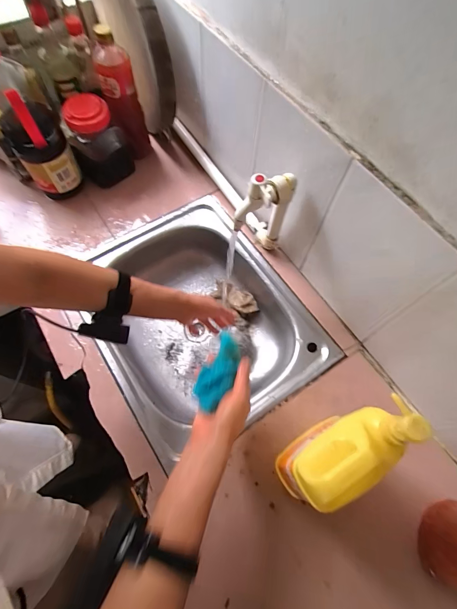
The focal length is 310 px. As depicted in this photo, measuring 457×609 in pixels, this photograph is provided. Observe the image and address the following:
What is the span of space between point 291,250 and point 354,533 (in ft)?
1.701

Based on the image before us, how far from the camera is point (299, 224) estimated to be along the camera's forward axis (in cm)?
61.6

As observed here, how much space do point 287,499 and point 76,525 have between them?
1.083 ft

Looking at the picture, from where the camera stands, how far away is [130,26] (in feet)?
2.118

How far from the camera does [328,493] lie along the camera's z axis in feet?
1.081

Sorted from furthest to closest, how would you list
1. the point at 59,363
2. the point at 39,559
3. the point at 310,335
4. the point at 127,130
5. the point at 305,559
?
the point at 127,130
the point at 310,335
the point at 59,363
the point at 305,559
the point at 39,559

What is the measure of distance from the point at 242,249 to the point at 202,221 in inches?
5.11

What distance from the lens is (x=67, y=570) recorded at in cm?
63.1

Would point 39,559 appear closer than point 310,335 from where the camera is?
Yes

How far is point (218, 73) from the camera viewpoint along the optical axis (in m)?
0.618

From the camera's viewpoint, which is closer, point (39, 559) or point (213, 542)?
point (39, 559)

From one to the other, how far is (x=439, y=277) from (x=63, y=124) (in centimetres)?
85.1

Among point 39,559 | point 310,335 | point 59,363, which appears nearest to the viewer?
point 39,559

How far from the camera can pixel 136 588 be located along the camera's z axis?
0.958 feet

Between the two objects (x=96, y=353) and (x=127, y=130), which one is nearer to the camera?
(x=96, y=353)

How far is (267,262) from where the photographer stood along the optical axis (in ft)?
2.345

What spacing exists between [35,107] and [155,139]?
290 mm

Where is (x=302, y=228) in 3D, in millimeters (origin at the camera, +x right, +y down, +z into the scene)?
(146, -150, 620)

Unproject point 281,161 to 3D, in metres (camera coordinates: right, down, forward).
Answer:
(0.099, -0.266, 0.582)

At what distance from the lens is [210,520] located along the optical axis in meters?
0.503

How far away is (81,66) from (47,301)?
71.2 centimetres

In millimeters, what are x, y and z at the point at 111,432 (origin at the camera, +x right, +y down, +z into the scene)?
(-203, 222, 544)

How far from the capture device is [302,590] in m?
0.461
